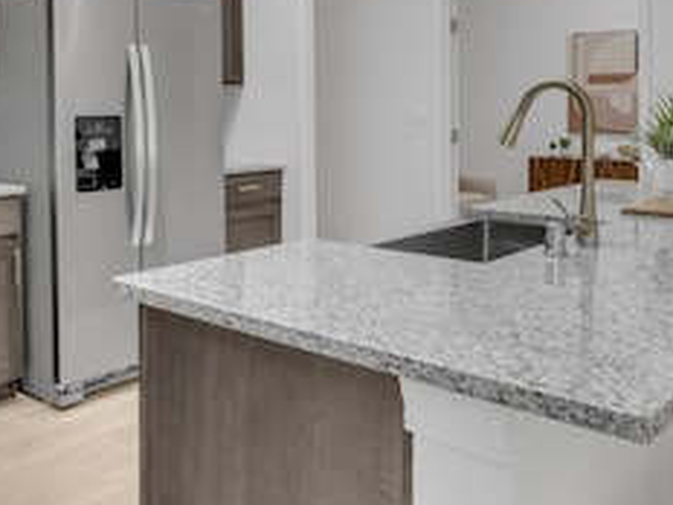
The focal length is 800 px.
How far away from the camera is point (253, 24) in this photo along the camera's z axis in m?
4.49

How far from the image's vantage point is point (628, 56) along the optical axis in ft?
22.2

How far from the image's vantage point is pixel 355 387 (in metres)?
1.19

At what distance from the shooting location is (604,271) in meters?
1.59

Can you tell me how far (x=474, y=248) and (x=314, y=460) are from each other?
117 centimetres

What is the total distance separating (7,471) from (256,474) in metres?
1.84

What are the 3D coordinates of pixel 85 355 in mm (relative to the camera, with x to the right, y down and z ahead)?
(-1069, 409, 3462)

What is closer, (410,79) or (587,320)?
(587,320)

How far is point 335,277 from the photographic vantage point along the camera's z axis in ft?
4.85

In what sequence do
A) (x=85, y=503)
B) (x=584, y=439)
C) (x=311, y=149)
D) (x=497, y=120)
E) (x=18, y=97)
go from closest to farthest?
(x=584, y=439)
(x=85, y=503)
(x=18, y=97)
(x=311, y=149)
(x=497, y=120)

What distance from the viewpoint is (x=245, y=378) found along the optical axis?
1352 mm

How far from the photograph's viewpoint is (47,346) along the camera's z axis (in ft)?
11.1

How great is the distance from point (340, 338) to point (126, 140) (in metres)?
2.61

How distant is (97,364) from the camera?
352 cm

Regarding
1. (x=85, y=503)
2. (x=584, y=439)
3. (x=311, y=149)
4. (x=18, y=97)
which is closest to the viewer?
(x=584, y=439)

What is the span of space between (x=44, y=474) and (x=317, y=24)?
3.79m

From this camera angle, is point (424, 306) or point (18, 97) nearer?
point (424, 306)

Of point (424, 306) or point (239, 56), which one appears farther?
point (239, 56)

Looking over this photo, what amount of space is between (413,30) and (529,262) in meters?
3.74

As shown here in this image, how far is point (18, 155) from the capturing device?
3.41 metres

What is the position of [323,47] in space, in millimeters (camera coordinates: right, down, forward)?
(-101, -1497, 5593)

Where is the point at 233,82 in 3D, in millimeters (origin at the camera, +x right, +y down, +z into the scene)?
(-614, -1018, 4581)

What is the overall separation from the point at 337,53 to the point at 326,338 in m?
4.65
